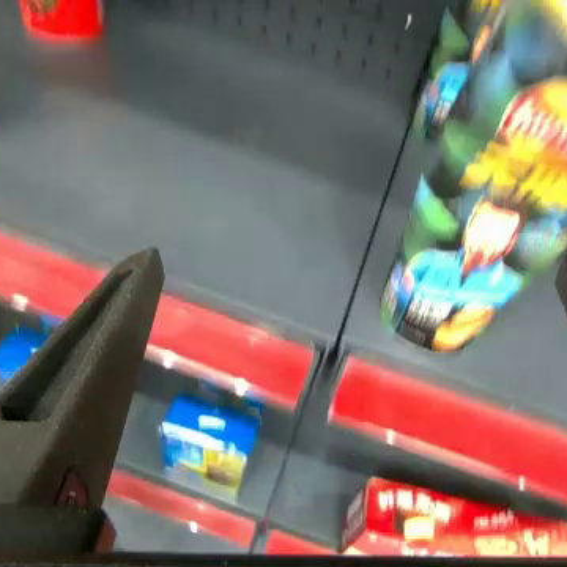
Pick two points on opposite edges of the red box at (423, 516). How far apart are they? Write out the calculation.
Physical size ≈ 21.8 cm
Opposite edges: (347, 516), (547, 518)
Size in the image = sqrt((547 - 347)^2 + (518 - 516)^2) = 200 px
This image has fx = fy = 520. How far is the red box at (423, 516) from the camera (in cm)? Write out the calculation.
Depth = focal length * physical size / size in the image = 520 * 21.8 / 200 = 56.7 cm
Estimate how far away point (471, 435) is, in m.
0.295
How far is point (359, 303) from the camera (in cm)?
32.0
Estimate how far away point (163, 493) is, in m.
0.621
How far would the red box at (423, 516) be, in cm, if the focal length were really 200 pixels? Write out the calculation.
Depth = focal length * physical size / size in the image = 200 * 21.8 / 200 = 21.8 cm
